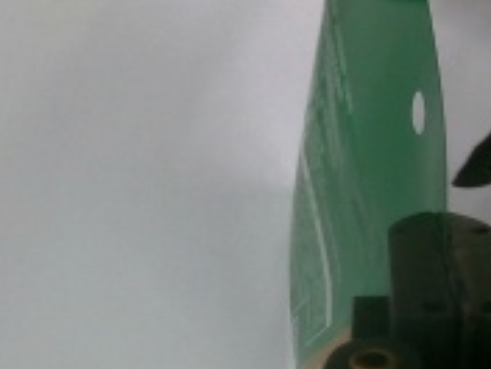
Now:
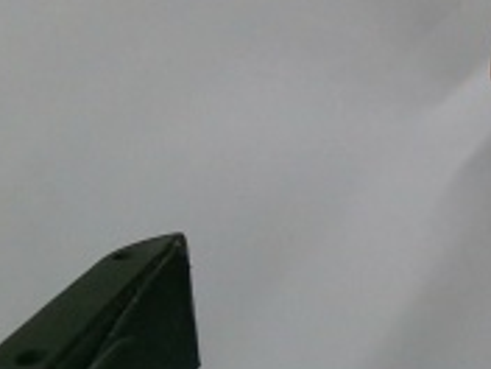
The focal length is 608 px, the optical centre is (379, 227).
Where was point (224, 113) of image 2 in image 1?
[47, 189]
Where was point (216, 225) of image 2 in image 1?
[71, 286]
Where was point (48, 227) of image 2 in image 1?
out of view
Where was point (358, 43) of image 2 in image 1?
[142, 87]
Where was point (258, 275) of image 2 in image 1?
[116, 315]
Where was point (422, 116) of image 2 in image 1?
[213, 141]
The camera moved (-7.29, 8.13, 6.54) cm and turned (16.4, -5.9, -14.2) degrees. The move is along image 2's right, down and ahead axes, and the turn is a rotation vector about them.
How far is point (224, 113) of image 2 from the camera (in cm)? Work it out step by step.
Same point in image 1: (47, 189)
Lens distortion: small
With the camera's turn undone = (47, 189) rotated by (-16.4, 5.9, 14.2) degrees = (120, 291)
Parallax in y = 291 - 113 = 178 px
Pixels from centre = 291 - 227 = 64 px
Depth = (focal length · move down - pixels from centre · move ahead) / parallax = (608 · 8.13 - 64 · 6.54) / 178 = (4943.04 - 418.56) / 178 = 4524.48 / 178 = 25.4 cm
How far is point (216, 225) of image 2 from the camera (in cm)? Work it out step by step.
Same point in image 1: (71, 286)
Lens distortion: small
With the camera's turn undone = (71, 286) rotated by (-16.4, 5.9, 14.2) degrees = (106, 390)
Parallax in y = 390 - 225 = 165 px
Pixels from centre = 390 - 227 = 163 px
Depth = (focal length · move down - pixels from centre · move ahead) / parallax = (608 · 8.13 - 163 · 6.54) / 165 = (4943.04 - 1066.02) / 165 = 3877.02 / 165 = 23.5 cm
